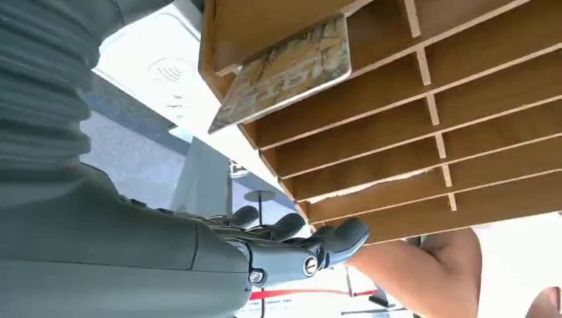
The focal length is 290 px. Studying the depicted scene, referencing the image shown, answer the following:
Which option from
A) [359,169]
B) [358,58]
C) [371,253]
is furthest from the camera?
[371,253]

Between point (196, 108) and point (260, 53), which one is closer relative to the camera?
point (260, 53)

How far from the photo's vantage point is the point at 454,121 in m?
0.151

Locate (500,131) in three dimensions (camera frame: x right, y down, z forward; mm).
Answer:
(123, -17, 159)

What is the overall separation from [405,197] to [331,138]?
66 millimetres

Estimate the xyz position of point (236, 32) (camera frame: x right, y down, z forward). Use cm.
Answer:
(-2.4, -7.0, 15.4)

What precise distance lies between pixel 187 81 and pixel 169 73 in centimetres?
1.4

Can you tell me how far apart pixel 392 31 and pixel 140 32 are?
14.1 cm

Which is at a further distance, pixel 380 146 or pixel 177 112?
pixel 177 112

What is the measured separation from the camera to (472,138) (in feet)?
0.541

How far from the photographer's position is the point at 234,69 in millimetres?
148

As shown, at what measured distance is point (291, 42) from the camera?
0.429 feet

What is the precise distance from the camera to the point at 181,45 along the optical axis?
0.179 meters

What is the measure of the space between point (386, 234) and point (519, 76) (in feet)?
0.425

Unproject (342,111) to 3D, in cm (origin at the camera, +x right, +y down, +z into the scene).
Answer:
(3.4, -2.7, 15.9)

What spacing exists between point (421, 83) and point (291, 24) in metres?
0.070

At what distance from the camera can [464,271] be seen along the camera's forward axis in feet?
1.868

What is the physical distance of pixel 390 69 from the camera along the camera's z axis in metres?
0.155

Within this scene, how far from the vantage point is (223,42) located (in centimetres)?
15.7

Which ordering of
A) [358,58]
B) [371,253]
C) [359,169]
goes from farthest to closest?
1. [371,253]
2. [359,169]
3. [358,58]

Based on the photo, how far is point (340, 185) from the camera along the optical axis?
0.194 m

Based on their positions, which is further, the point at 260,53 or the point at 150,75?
the point at 150,75

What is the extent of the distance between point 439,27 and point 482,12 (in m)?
0.016
